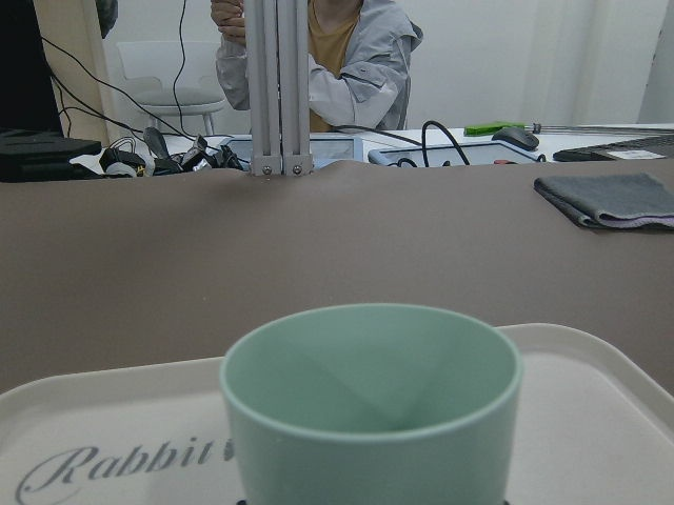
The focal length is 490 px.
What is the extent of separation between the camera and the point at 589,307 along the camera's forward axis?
309mm

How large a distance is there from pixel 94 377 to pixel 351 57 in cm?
117.6

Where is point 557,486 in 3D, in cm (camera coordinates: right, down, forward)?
(8.6, 9.0, 19.0)

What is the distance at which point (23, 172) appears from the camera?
0.536 meters

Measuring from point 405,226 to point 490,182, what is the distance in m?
0.168

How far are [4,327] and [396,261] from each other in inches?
10.03

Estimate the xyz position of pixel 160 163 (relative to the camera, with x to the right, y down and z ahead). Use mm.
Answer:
(-272, -142, 754)

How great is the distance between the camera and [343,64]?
128.1cm

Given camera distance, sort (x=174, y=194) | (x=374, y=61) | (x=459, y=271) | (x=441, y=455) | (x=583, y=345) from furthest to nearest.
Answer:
(x=374, y=61) → (x=174, y=194) → (x=459, y=271) → (x=583, y=345) → (x=441, y=455)

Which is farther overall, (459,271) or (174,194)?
(174,194)

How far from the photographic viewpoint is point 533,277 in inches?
13.56

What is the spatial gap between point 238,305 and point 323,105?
3.135 ft

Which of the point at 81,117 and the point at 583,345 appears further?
the point at 81,117

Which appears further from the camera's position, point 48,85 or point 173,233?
point 48,85

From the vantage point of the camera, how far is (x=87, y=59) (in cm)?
103.2

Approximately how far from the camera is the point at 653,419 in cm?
22.0

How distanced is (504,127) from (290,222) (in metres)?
0.867

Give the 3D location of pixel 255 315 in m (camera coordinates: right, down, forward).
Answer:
(-0.050, 0.036, 0.299)

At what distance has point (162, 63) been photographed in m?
2.128

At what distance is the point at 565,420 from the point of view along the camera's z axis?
0.222 metres

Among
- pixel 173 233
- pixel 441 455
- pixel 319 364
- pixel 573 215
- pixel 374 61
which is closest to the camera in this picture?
pixel 441 455

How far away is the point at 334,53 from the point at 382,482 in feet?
4.323

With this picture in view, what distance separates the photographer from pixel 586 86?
2079 mm
